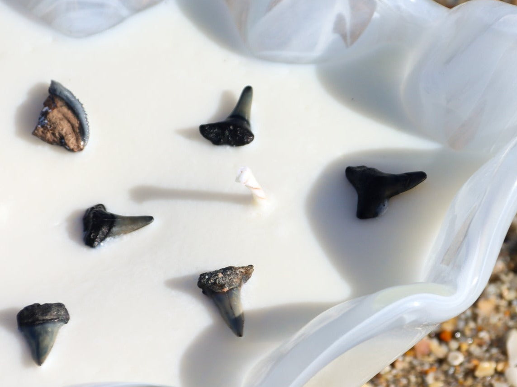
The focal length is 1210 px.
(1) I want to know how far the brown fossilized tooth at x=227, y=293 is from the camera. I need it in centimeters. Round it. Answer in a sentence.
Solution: The brown fossilized tooth at x=227, y=293 sits 22 cm from the camera.
